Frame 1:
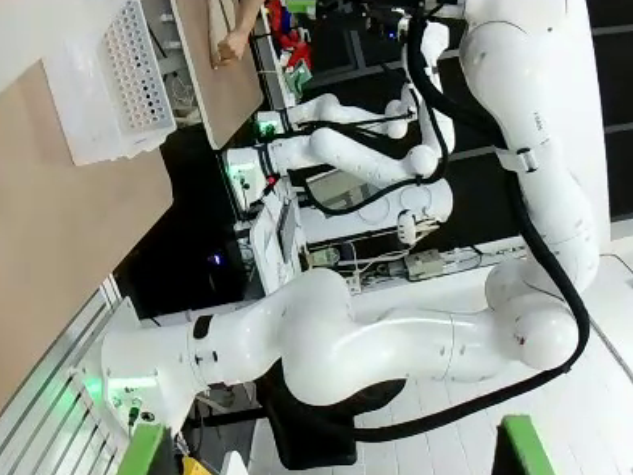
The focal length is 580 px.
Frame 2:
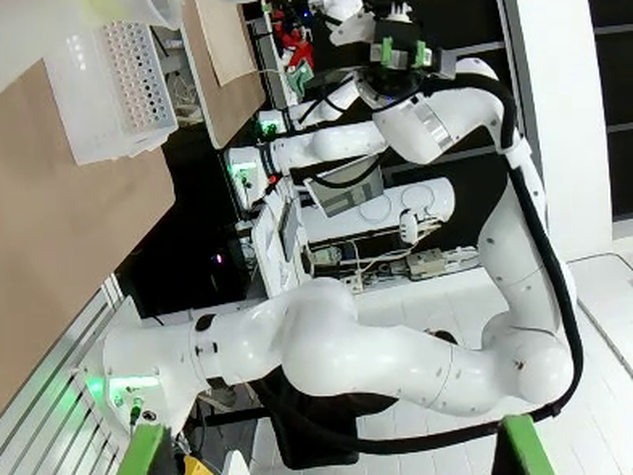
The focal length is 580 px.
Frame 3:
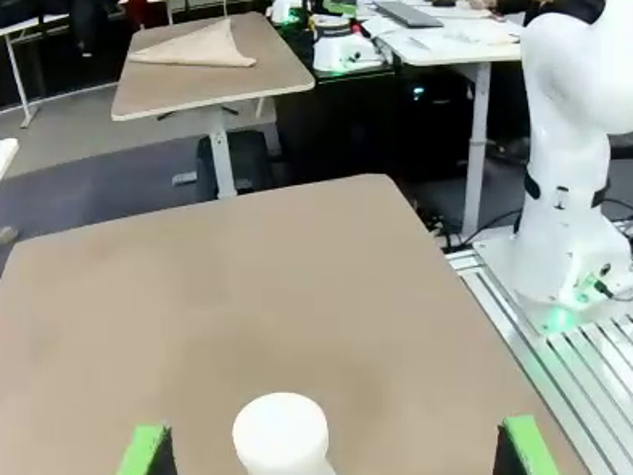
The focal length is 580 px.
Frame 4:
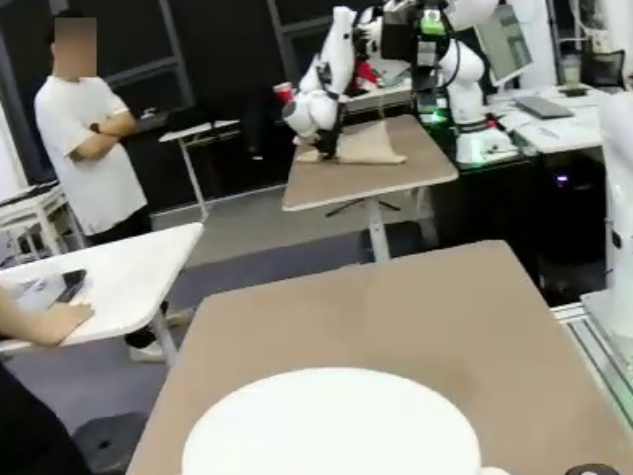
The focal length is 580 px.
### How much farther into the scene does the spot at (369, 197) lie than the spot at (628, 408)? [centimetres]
123 centimeters.

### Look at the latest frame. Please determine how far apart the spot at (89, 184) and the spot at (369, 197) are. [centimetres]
124 centimeters.

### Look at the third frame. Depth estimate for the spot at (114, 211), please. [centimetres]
273 centimeters.

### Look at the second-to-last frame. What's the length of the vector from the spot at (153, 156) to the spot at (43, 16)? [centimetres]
154 centimeters.

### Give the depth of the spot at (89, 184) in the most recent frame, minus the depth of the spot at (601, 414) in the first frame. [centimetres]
-42 centimeters.

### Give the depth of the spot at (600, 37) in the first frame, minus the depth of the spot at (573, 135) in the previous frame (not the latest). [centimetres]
343 centimeters.

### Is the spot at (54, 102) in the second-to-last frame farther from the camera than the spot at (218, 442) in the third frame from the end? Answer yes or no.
Yes.

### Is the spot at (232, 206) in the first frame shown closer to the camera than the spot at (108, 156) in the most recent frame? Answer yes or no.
Yes.

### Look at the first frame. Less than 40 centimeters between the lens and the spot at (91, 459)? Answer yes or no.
No.

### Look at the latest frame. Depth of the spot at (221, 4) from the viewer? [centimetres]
453 centimeters.

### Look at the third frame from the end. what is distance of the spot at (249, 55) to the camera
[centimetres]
260 centimeters.

